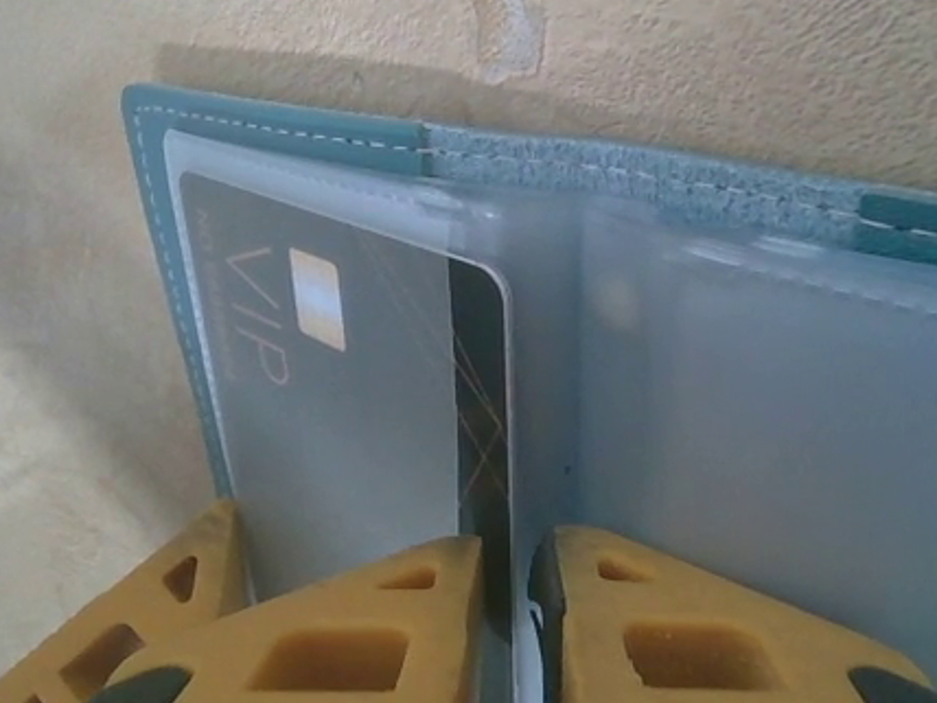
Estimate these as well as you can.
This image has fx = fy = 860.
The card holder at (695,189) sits 47 mm from the gripper's fingertips.
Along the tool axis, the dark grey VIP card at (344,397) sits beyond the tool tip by 18 mm.
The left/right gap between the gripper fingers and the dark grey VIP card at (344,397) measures 22 mm to the left.
